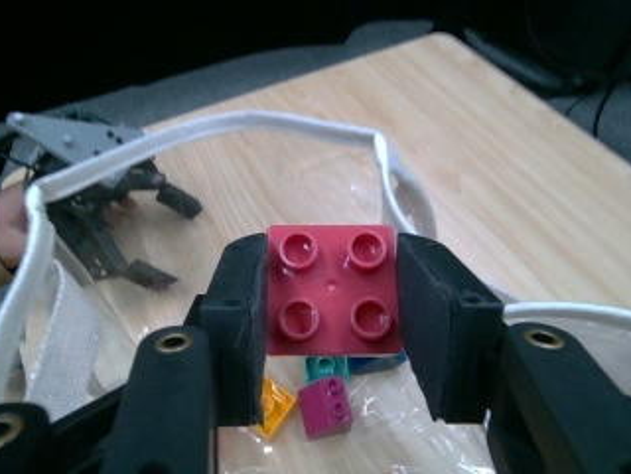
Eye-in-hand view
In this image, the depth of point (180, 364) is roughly 6 cm.
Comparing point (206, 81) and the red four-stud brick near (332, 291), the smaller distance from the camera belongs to the red four-stud brick near (332, 291).
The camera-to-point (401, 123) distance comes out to 50 cm.
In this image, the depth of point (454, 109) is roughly 51 cm.
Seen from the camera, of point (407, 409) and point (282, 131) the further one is point (407, 409).
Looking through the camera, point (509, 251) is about 40 cm away.
